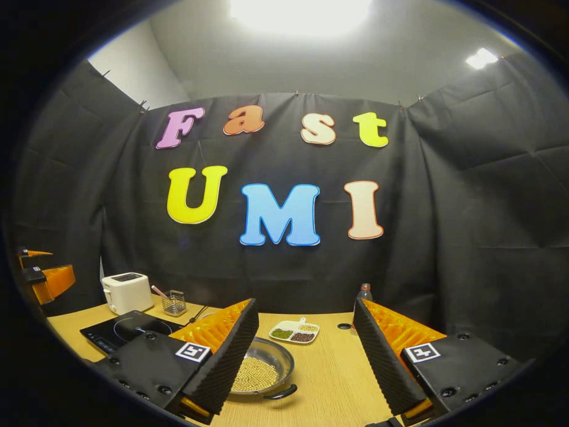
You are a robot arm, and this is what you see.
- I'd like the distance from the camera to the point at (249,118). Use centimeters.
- about 107.2 centimeters
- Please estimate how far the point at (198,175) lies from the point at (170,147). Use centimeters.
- about 31.1 centimeters
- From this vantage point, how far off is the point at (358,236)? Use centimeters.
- about 86.4 centimeters
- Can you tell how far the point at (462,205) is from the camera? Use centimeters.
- about 59.8 centimeters
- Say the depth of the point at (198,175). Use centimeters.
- about 97.8 centimeters
